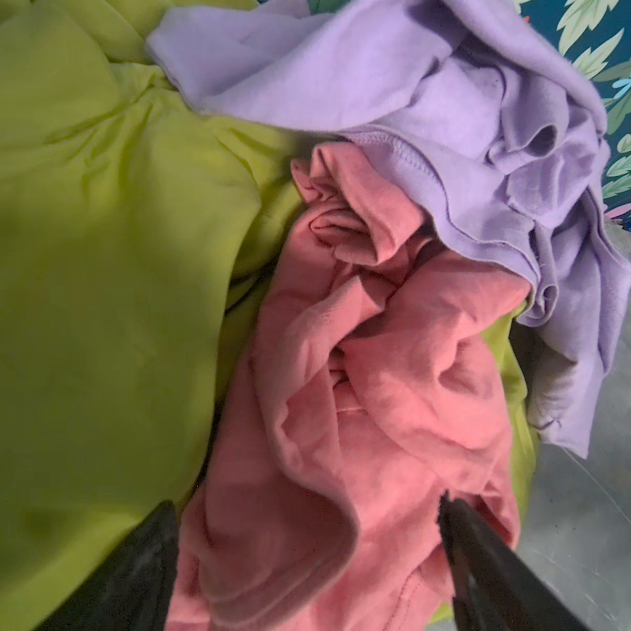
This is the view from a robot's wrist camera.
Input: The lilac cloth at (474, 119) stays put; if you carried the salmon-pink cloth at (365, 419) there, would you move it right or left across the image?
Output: right
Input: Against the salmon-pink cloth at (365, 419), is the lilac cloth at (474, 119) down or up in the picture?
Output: up
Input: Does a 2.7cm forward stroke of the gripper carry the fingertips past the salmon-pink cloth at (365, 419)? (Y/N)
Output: N
